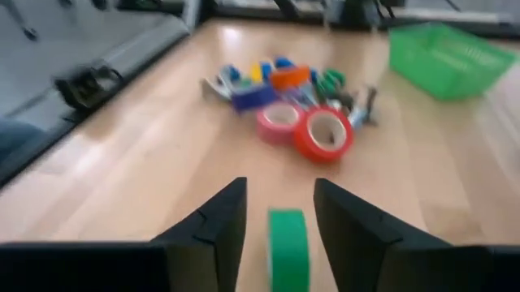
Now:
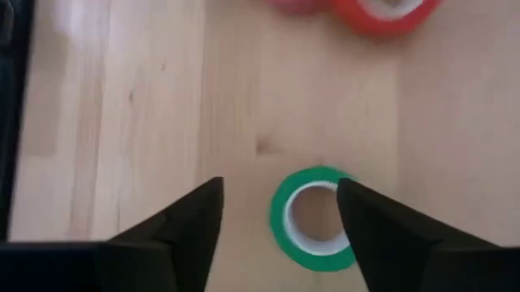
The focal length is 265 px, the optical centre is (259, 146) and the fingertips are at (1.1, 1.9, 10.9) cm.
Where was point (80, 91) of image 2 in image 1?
[113, 144]
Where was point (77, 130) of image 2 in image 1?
[94, 164]
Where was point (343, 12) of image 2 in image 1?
[300, 139]
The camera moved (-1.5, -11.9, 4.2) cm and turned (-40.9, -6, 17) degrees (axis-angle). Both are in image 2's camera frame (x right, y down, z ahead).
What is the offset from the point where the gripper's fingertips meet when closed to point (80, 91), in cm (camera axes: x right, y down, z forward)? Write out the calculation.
Same point in image 1: (113, 144)
Lens distortion: small
Corrected for the turn = (113, 144) rotated by (40.9, 6, -17) degrees = (94, -20)
Shift in y = -20 - 91 = -111 px
Pixels from centre = -20 - 146 = -166 px
Depth = (focal length * move down - pixels from centre * move ahead) / shift = (265 * (-11.9) - (-166) * 4.2) / (-111) = (-3153.5 - (-697.2)) / (-111) = -2456.3 / (-111) = 22.1 cm
Right of the camera: about -15.1 cm
Down from the camera: about -4.7 cm
From the fingertips = (right, down, depth) - fingertips = (-15.1, -4.7, 22.1) - (1.1, 1.9, 10.9) = (-16.2, -6.6, 11.2) cm
Between the fingers? no
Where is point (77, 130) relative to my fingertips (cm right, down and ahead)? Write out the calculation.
Same point in image 1: (94, 164)
Lens distortion: small
Corrected for the turn = (94, 164) rotated by (40.9, 6, -17) degrees = (92, 12)
Shift in y = 12 - 130 = -118 px
Pixels from centre = 12 - 146 = -134 px
Depth = (focal length * move down - pixels from centre * move ahead) / shift = (265 * (-11.9) - (-134) * 4.2) / (-118) = (-3153.5 - (-562.8)) / (-118) = -2590.7 / (-118) = 22.0 cm
Right of the camera: about -15.3 cm
Down from the camera: about -1.3 cm
From the fingertips = (right, down, depth) - fingertips = (-15.3, -1.3, 22.0) - (1.1, 1.9, 10.9) = (-16.4, -3.2, 11.1) cm
Between the fingers? no
